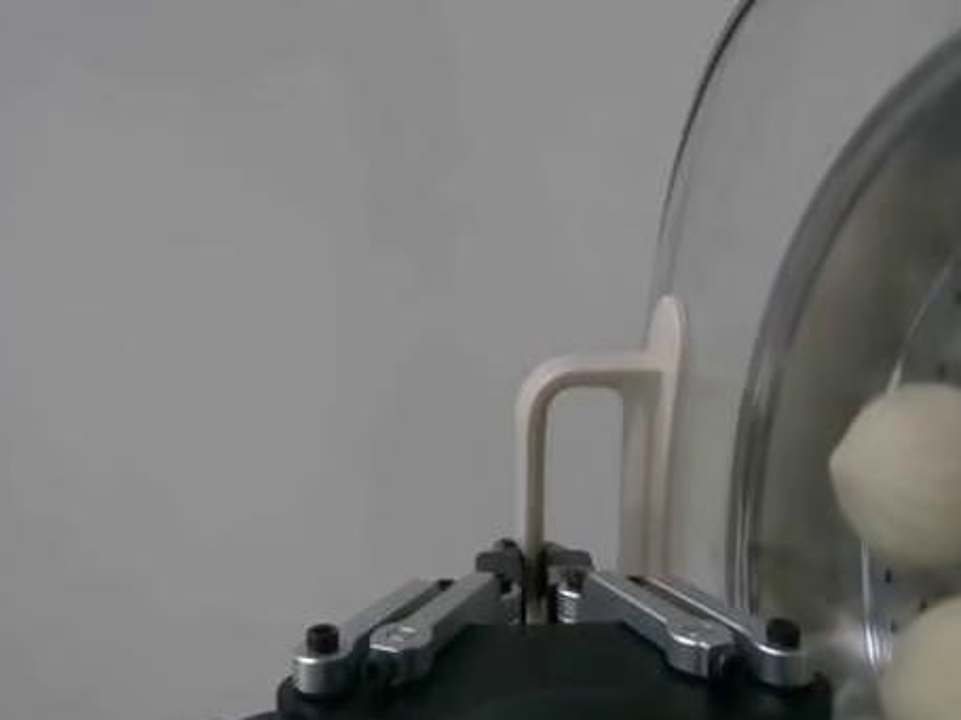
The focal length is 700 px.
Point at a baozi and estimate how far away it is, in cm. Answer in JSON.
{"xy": [915, 469], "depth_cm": 27.9}
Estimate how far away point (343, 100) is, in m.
0.528
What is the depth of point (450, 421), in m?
0.555
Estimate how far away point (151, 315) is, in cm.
56.1
